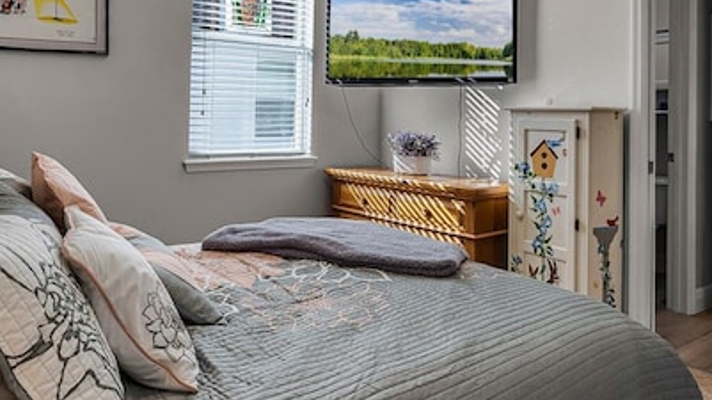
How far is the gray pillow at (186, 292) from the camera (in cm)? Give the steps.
Opposite edges: (152, 264), (213, 325)
Actual size ≈ 20.6 cm
Apparent size = √((213 − 152)² + (325 − 264)²) = 86 px
Focal length ≈ 600 px
Distance = focal length × actual size / apparent size = 600 × 20.6 / 86 = 143.7 cm
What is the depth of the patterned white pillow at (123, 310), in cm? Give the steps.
Opposite edges: (77, 206), (169, 390)
Actual size ≈ 39.6 cm
Apparent size = √((169 − 77)² + (390 − 206)²) = 206 px
Distance = focal length × actual size / apparent size = 600 × 39.6 / 206 = 115.3 cm
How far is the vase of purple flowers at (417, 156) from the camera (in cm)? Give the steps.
Opposite edges: (388, 144), (440, 144)
Actual size ≈ 34.0 cm
Apparent size = 440 − 388 = 52 px
Distance = focal length × actual size / apparent size = 600 × 34.0 / 52 = 392.3 cm
